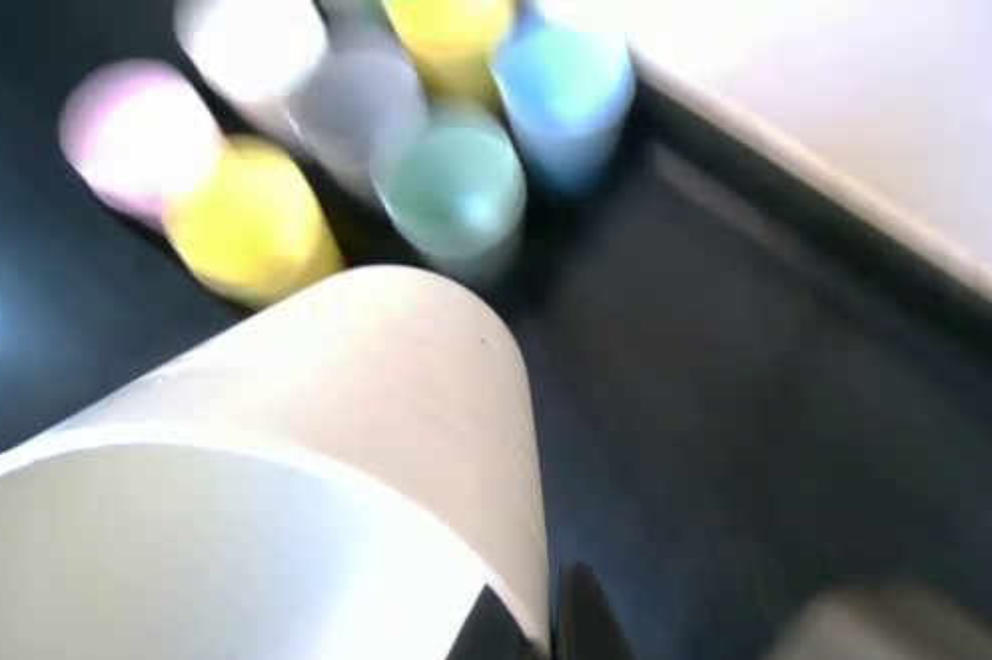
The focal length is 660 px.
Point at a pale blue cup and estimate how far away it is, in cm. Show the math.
Position in the image: (559, 68)
Edge pixels: (511, 123), (633, 85)
Size in pixels = sqrt((633 - 511)^2 + (123 - 85)^2) = 128 px
Real size: about 7.1 cm
Depth = focal length * real size / size in pixels = 660 * 7.1 / 128 = 36.6 cm
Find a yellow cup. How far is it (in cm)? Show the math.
Position in the image: (250, 236)
Edge pixels: (184, 261), (309, 189)
Size in pixels = sqrt((309 - 184)^2 + (261 - 189)^2) = 144 px
Real size: about 7.5 cm
Depth = focal length * real size / size in pixels = 660 * 7.5 / 144 = 34.4 cm
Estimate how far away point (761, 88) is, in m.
0.366
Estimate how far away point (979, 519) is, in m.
0.377
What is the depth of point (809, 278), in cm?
41.8
